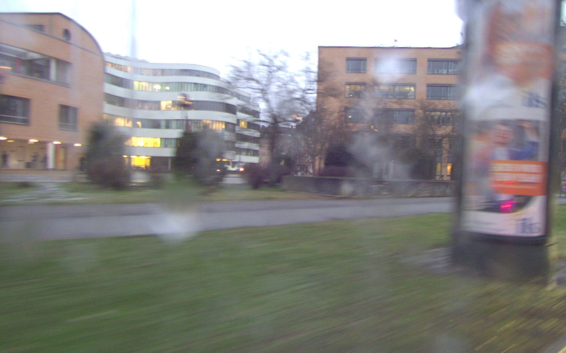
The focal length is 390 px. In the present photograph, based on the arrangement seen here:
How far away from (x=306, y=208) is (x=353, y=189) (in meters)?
5.78

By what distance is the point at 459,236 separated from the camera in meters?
5.98

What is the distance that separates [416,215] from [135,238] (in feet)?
24.7

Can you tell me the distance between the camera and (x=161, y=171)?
16.7 meters

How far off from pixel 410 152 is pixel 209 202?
21.4 metres

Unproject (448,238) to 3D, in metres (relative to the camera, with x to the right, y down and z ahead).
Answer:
(3.10, 1.11, 7.10)

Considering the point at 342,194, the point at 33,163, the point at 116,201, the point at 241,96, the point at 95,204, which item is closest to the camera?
the point at 95,204

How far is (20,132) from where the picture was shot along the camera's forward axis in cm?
3654

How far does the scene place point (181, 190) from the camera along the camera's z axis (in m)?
16.1

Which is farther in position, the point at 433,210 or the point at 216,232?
the point at 433,210

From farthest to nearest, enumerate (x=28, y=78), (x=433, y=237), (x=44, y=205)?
(x=28, y=78) → (x=44, y=205) → (x=433, y=237)

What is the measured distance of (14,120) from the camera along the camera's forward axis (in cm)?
4336

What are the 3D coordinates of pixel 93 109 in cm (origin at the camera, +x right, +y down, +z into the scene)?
(-2075, -714, 4385)

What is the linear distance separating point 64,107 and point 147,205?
124 feet

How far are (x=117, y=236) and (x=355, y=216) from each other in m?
6.07

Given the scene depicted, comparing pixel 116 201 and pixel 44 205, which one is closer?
pixel 44 205

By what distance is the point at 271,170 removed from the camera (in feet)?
69.0

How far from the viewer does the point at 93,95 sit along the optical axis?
43854mm

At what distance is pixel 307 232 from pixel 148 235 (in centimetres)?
288

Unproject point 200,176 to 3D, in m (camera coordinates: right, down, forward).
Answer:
(-3.91, 0.00, 18.83)

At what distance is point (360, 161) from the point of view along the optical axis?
27836 mm

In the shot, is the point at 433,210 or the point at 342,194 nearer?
the point at 433,210

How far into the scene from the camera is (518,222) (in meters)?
10.5
